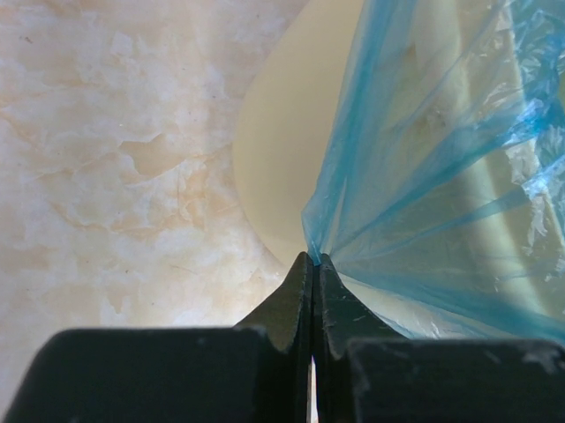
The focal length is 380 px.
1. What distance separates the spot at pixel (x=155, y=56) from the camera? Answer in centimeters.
28.2 centimeters
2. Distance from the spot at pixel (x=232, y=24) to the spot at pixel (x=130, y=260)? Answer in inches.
7.7 inches
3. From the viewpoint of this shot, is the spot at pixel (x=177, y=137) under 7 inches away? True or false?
False
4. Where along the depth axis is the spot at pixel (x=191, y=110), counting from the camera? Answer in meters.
0.289 meters
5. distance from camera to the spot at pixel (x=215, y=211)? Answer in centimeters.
29.3 centimeters
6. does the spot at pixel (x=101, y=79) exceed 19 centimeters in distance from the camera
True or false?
True
